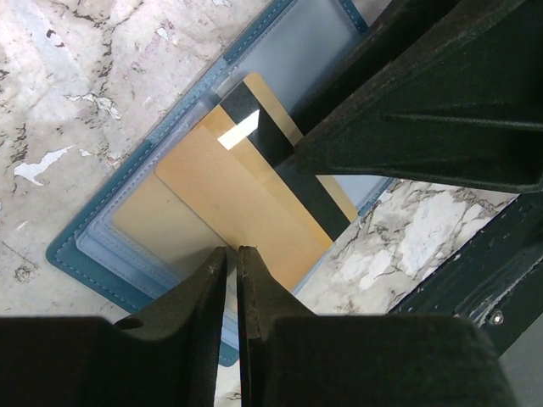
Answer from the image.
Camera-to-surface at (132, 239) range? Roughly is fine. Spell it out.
One hundred forty-one millimetres
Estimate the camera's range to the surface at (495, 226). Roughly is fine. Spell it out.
Two hundred sixty-two millimetres
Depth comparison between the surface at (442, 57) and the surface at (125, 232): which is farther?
The surface at (125, 232)
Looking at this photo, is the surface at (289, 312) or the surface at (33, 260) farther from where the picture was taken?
The surface at (33, 260)
